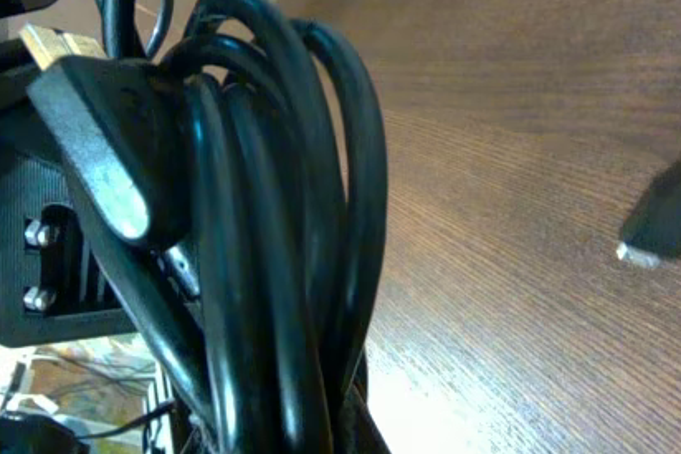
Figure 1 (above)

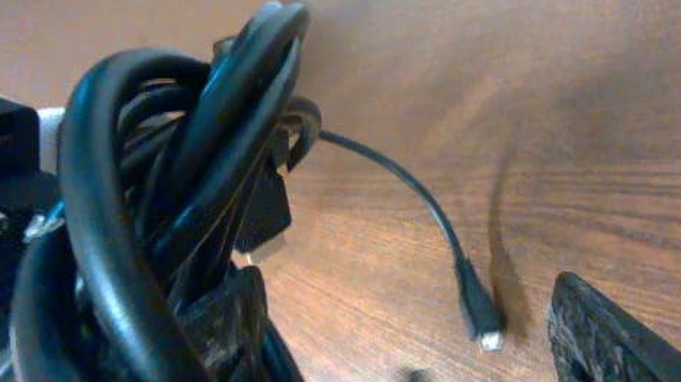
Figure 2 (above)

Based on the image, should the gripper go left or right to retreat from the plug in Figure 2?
Left.
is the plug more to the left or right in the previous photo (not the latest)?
Right.
